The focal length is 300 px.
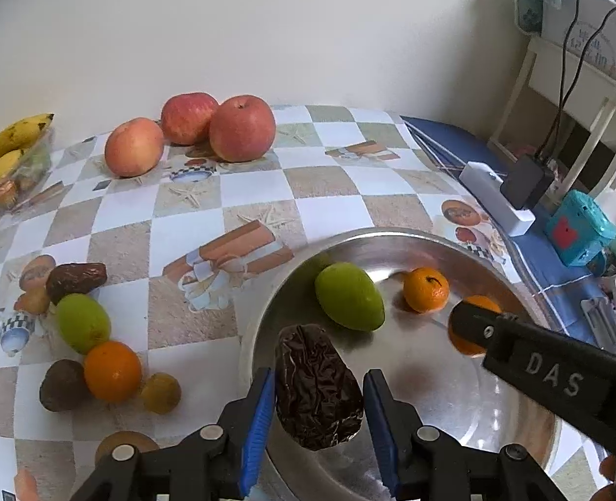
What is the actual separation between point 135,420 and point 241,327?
0.10 m

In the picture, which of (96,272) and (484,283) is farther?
(484,283)

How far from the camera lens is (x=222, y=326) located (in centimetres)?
19.6

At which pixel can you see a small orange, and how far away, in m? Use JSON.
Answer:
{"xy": [425, 289], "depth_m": 0.205}

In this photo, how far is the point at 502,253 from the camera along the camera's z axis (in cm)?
27.7

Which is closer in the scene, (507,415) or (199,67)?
(507,415)

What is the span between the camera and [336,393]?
0.10 metres

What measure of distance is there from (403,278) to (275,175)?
16.6 centimetres

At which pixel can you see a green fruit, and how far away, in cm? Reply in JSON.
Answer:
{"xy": [349, 296], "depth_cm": 18.8}

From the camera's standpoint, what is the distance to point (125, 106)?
1.183ft

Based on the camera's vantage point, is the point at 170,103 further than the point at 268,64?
No

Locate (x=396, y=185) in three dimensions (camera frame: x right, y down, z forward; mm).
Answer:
(95, -73, 313)

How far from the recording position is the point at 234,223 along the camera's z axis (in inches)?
9.91

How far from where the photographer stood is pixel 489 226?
0.963 feet

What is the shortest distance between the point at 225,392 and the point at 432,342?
0.499ft

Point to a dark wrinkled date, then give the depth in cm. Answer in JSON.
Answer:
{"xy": [316, 393], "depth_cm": 10.4}

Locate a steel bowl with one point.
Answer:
[497,446]

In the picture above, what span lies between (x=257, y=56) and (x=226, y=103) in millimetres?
145

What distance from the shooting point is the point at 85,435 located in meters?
0.13

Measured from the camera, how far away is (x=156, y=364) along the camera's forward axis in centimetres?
17.1

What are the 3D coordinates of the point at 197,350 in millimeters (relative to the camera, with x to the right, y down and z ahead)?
(-74, 64, 182)
